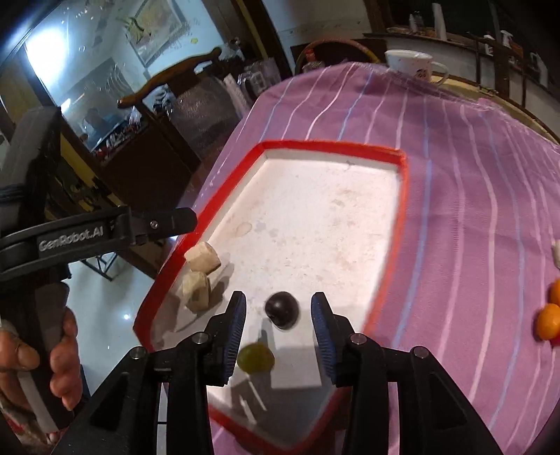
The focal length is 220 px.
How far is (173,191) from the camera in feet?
3.472

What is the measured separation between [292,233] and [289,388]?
14.4cm

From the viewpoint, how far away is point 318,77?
30.6 centimetres

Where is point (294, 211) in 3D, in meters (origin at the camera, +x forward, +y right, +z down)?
(0.231, 0.019, -0.032)

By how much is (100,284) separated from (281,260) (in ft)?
7.675

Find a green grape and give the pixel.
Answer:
(256, 357)

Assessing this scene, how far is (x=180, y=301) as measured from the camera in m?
0.214

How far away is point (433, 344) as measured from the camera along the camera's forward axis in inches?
4.55

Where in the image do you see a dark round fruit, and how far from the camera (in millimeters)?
(282, 308), 159 millimeters

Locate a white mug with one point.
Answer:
(413,63)

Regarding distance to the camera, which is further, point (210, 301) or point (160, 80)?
point (160, 80)

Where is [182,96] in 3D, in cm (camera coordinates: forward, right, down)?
(49.0, -28.3, -43.6)

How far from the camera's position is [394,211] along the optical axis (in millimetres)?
189

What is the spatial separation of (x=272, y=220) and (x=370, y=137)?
0.566 ft

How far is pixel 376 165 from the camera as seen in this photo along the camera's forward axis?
0.224m

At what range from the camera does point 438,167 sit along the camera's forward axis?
193 millimetres

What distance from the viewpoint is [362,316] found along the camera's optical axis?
0.150 m

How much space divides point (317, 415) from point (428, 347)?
97mm

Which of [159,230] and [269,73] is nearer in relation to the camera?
[159,230]

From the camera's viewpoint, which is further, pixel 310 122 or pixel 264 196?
pixel 310 122
